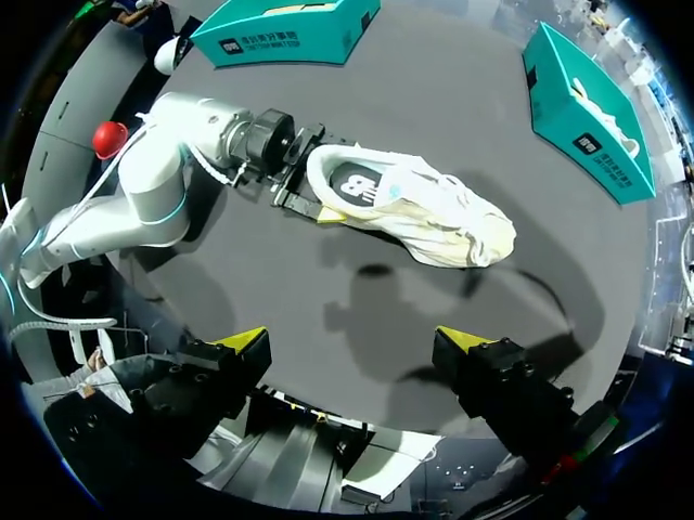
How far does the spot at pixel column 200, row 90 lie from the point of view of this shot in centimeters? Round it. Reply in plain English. About 39 centimetres.
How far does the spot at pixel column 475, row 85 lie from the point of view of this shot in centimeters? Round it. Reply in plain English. About 31 centimetres.
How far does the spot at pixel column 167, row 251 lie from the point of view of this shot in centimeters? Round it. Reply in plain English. About 38 centimetres.
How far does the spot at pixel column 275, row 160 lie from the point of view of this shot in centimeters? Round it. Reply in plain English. About 26 centimetres.
